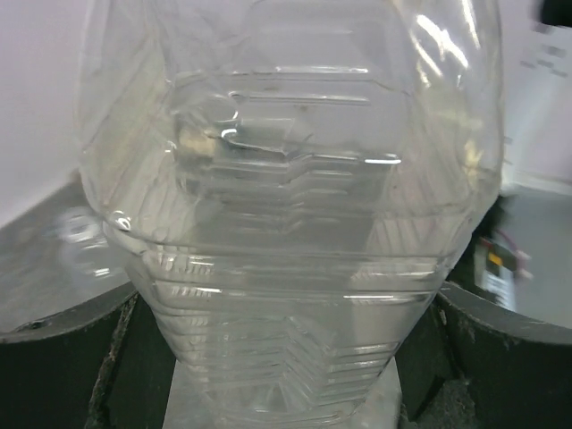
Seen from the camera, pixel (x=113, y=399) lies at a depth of eight centimetres.
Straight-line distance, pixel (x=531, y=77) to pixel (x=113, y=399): fifty centimetres.
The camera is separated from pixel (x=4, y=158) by sixty-two centimetres.
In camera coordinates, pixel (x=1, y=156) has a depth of sixty-one centimetres.
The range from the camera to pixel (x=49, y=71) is sixty-six centimetres.
